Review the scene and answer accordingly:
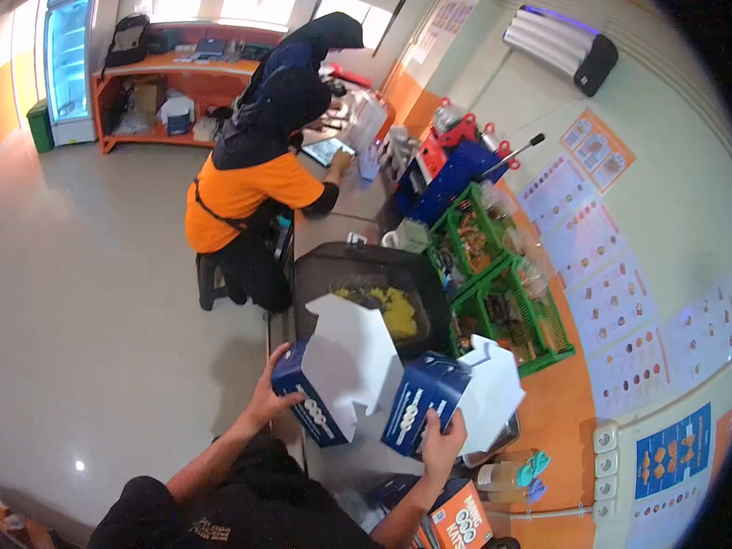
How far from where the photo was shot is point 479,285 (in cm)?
77.5

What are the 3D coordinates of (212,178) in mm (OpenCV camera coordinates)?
(-504, -333, 806)

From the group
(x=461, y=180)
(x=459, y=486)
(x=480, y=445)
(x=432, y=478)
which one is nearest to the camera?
(x=432, y=478)

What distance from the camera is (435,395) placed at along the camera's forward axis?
40.3 cm

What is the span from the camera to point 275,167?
79.3 centimetres

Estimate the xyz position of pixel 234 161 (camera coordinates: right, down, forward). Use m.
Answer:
(-0.407, -0.366, 0.772)

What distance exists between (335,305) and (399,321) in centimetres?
33.6

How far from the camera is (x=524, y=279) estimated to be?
664mm

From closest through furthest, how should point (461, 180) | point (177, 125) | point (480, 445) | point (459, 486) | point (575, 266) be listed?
1. point (459, 486)
2. point (480, 445)
3. point (575, 266)
4. point (461, 180)
5. point (177, 125)

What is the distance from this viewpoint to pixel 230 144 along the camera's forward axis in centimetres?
75.8

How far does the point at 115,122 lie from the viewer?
52.51 inches

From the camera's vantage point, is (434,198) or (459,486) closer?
(459,486)

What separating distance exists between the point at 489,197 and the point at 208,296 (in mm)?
1345

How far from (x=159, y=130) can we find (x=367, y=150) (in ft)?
6.144

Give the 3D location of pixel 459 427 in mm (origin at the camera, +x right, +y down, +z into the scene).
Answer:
(151, 230, 369)

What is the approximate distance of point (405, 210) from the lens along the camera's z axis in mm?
1075

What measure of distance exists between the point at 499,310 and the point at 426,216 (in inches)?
16.49

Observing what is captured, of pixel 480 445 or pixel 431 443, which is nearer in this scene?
pixel 431 443

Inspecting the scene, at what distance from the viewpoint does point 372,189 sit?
4.027 feet

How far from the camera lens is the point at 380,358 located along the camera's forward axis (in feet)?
1.674

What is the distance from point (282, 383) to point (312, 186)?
0.649 meters

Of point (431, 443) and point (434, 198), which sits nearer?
point (431, 443)

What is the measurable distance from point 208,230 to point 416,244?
746mm
